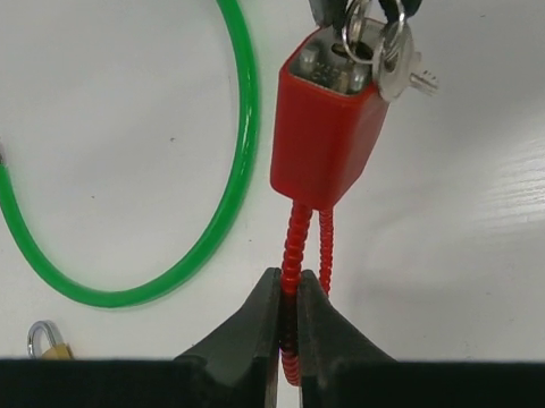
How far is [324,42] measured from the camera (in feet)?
0.267

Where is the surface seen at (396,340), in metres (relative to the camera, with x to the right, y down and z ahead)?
(0.063, 0.069, 0.216)

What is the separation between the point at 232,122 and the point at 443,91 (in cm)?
13.0

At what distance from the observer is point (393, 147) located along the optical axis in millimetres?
223

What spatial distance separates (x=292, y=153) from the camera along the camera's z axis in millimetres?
92

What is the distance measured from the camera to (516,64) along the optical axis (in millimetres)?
193

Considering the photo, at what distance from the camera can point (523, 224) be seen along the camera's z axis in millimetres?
187

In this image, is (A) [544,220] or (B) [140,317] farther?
(B) [140,317]

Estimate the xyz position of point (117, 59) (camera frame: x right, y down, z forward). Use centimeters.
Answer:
(-11.8, -11.0, 34.8)

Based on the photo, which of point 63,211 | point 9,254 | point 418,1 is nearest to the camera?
point 418,1

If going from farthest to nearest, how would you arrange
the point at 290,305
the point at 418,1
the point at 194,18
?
the point at 194,18 > the point at 290,305 > the point at 418,1

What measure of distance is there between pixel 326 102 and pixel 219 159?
21.1 centimetres

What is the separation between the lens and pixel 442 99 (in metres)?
0.210

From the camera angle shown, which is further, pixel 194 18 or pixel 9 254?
pixel 9 254

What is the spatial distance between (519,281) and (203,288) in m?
0.186

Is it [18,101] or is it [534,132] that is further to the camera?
[18,101]

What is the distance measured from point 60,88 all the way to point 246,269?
245mm

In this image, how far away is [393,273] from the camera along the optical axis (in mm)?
219

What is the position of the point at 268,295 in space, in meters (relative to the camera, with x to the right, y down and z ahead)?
(-0.001, 0.024, 0.114)

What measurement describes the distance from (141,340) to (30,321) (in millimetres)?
146

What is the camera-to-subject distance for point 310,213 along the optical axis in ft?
0.359

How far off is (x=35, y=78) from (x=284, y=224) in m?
0.295

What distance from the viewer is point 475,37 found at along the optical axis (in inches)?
8.03
